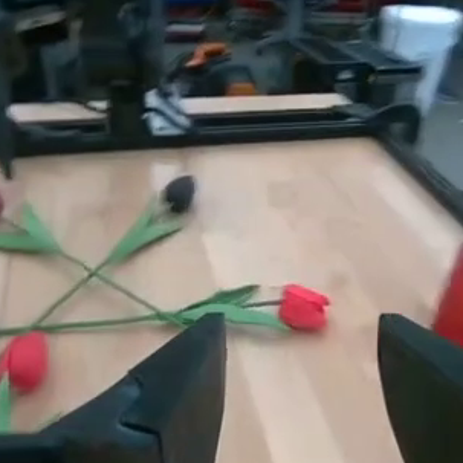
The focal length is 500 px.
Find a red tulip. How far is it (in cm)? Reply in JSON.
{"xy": [304, 304], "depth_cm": 42.0}
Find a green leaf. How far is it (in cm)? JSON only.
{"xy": [240, 315], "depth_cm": 42.2}
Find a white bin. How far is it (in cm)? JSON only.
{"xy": [419, 28], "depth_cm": 269.5}
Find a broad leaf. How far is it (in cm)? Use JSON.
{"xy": [35, 228], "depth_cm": 50.3}
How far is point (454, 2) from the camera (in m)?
3.438
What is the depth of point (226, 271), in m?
0.489
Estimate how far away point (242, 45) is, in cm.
377.4
